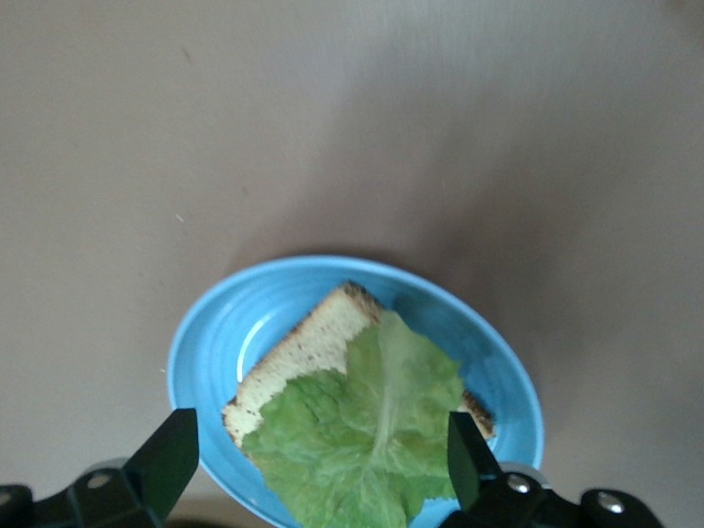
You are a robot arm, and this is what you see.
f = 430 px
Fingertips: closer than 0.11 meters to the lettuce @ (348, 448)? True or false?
True
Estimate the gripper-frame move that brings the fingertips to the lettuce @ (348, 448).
0.008 meters right, 0.043 meters down, 0.055 meters forward
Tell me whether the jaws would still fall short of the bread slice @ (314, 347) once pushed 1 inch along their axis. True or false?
True
